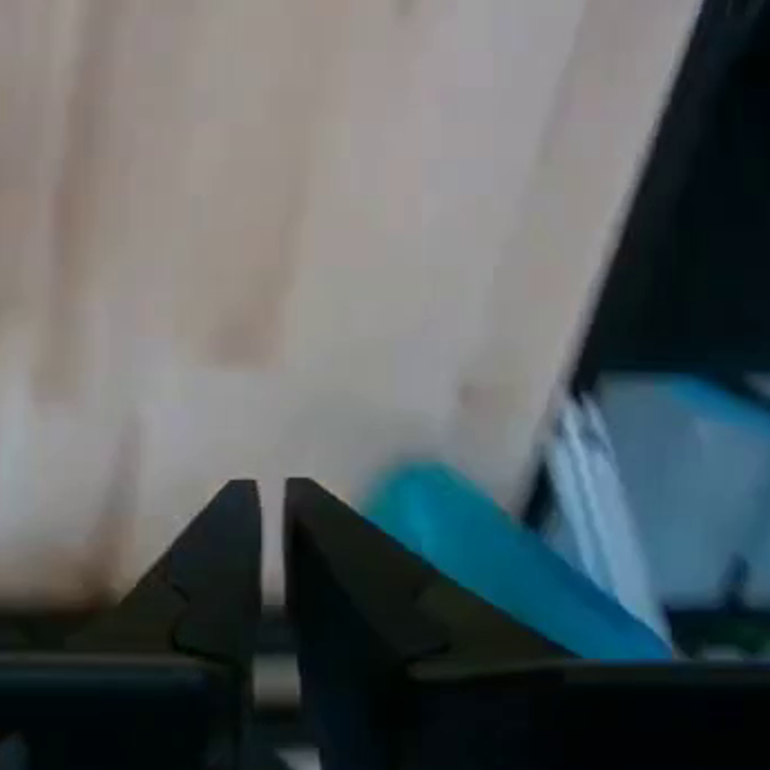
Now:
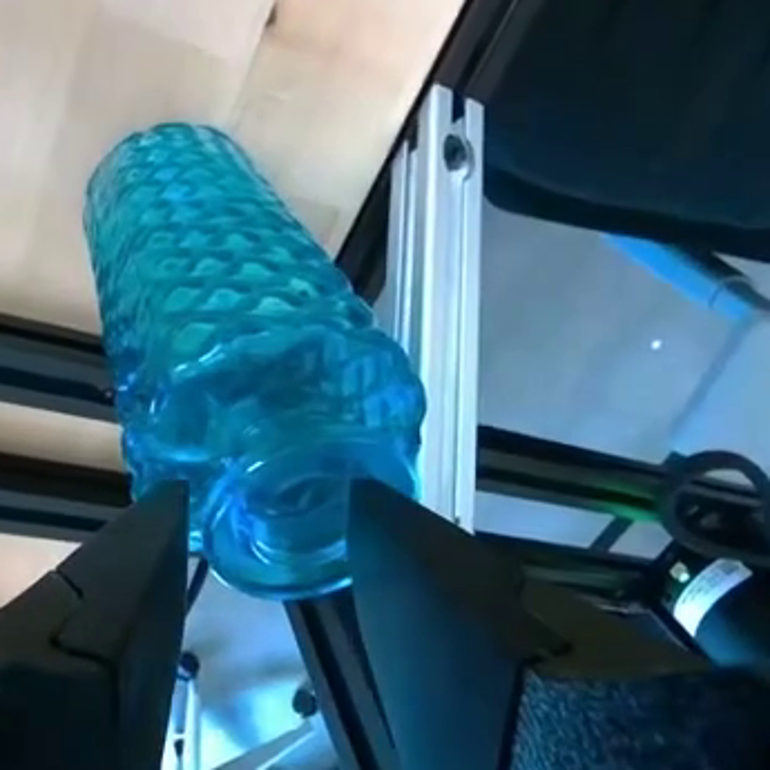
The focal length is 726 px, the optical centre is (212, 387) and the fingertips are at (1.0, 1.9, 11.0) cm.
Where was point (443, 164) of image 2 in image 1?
[585, 446]
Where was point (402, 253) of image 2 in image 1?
[571, 503]
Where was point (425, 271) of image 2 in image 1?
[591, 513]
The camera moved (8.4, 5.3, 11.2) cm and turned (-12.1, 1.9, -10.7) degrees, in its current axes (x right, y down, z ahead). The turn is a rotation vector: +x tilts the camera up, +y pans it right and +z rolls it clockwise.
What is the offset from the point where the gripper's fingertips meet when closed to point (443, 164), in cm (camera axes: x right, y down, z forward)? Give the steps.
In image 1: (585, 446)
Lens distortion: small
With the camera's turn undone = (585, 446) rotated by (12.1, -1.9, 10.7) degrees = (551, 358)
Disparity in y = 358 - 164 = 194 px
Pixels from centre = 358 - 387 = -29 px
Depth = (focal length * move down - pixels from centre * move ahead) / disparity = (726 * 5.3 - (-29) * 11.2) / 194 = (3847.8 - (-324.8)) / 194 = 4172.6 / 194 = 21.5 cm
Right of the camera = (x - centre x) * depth / focal length = (443 - 212) * 21.5 / 726 = 6.8 cm
Down from the camera = (y - centre y) * depth / focal length = (164 - 387) * 21.5 / 726 = -6.6 cm
From the fingertips = (right, down, depth) - fingertips = (6.8, -6.6, 21.5) - (1.0, 1.9, 11.0) = (5.8, -8.5, 10.5) cm
If I closed now, would that point be between the fingertips? no
